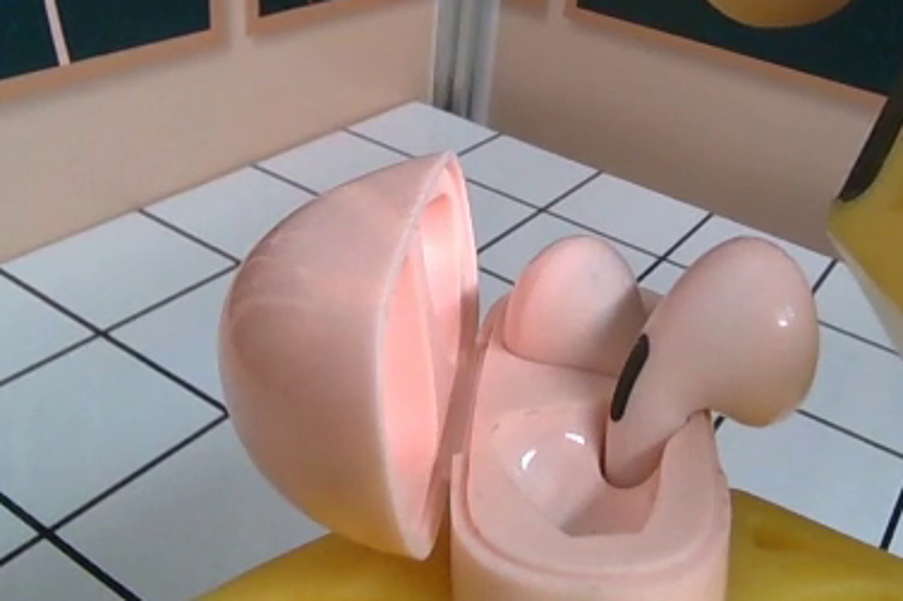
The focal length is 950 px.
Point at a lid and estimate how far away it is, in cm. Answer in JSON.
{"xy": [341, 343], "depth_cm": 7.9}
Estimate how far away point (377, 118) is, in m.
0.816
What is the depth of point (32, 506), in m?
0.405
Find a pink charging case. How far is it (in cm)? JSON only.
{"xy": [580, 583], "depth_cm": 7.2}
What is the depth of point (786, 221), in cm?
78.1
